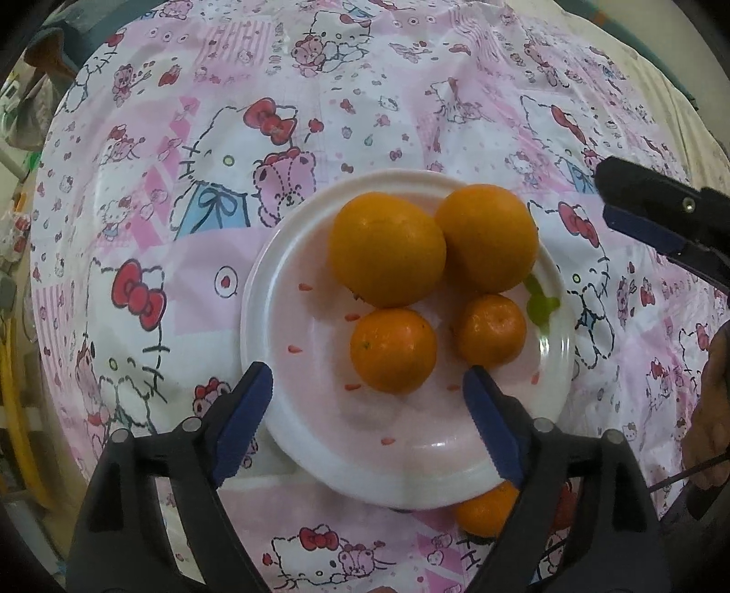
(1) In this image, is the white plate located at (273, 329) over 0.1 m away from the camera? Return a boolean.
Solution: true
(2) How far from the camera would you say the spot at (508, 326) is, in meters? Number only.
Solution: 0.136
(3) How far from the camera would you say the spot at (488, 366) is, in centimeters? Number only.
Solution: 14.3
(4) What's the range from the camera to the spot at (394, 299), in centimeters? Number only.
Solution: 13.5
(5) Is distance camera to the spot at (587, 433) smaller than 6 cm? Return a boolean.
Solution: false
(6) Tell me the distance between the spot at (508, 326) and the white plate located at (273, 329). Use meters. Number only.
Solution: 0.124
